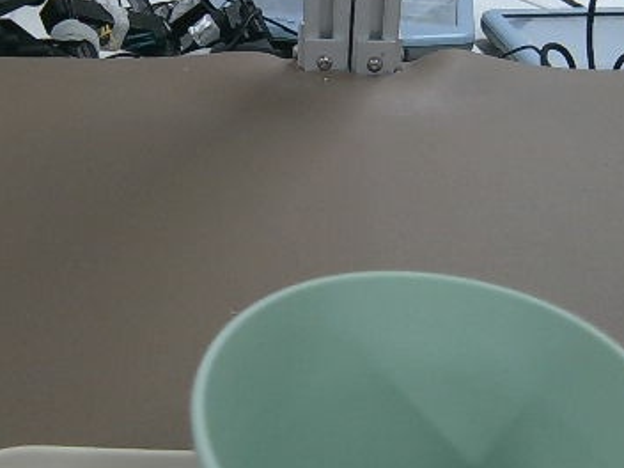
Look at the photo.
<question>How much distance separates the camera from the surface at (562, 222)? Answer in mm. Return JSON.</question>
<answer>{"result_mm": 396}</answer>
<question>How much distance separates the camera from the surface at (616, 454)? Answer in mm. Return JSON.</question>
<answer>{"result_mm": 136}</answer>
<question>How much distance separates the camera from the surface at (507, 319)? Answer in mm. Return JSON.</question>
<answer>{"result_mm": 154}</answer>
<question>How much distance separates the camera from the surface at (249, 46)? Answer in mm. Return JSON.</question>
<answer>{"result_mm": 776}</answer>
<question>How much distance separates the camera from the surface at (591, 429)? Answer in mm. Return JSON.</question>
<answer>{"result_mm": 142}</answer>
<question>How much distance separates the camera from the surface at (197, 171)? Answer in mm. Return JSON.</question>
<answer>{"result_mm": 429}</answer>
